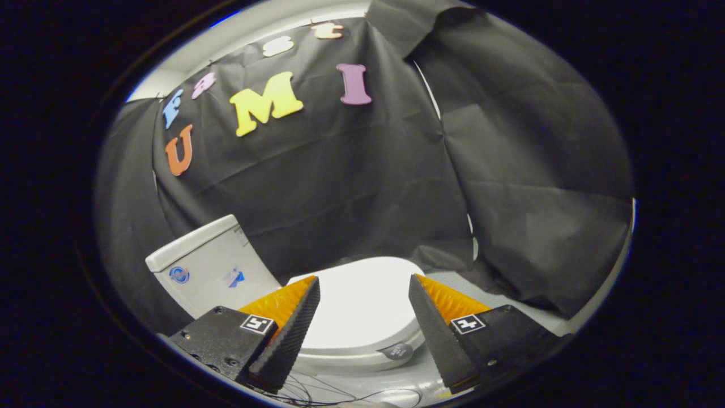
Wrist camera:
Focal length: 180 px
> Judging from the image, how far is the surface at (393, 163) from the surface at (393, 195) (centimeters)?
19.9 centimeters
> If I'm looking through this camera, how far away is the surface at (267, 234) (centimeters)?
94.2 centimeters
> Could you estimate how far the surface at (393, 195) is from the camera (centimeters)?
98.0 centimeters
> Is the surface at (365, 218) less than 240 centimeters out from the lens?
yes
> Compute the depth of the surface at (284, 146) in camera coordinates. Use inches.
31.7 inches
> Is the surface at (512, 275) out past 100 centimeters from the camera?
no
